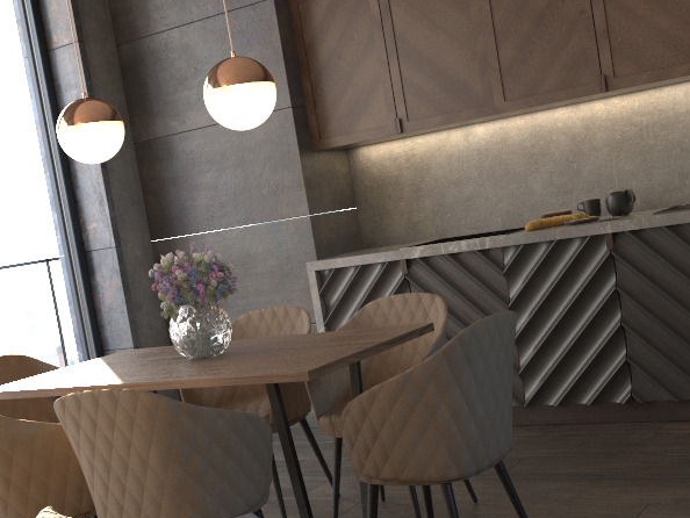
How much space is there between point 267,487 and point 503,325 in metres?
0.84

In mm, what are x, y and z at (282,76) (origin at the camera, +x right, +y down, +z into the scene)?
(-339, -1001, 5656)

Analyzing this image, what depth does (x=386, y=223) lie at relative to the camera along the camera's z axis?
5992 millimetres

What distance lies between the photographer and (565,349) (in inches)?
192

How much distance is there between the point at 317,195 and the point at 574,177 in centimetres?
142

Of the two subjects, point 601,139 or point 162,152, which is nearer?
point 601,139

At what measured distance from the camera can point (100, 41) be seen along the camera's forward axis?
6171 millimetres

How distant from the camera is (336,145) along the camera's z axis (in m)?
5.69

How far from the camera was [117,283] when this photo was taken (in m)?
6.07

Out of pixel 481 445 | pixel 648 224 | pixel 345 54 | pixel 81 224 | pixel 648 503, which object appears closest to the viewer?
pixel 481 445

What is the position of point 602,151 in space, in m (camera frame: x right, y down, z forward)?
(1.32, -0.55, 5.25)

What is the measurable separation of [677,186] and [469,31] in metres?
1.30

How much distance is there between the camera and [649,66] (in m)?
4.73

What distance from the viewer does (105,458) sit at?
110 inches

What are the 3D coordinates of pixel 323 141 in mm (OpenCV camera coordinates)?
(-118, -655, 5731)

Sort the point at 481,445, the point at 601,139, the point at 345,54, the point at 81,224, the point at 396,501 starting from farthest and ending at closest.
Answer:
the point at 81,224 → the point at 345,54 → the point at 601,139 → the point at 396,501 → the point at 481,445

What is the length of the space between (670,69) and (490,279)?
1298mm

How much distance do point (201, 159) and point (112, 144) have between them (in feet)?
7.58

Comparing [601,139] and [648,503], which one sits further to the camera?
[601,139]

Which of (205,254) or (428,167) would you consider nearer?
(205,254)

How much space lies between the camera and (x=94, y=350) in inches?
242

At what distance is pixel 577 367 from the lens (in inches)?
192

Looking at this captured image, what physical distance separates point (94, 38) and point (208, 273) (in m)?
3.10
